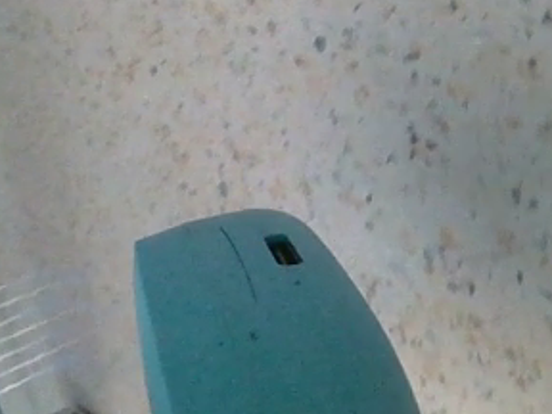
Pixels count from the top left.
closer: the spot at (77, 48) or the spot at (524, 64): spot at (524, 64)
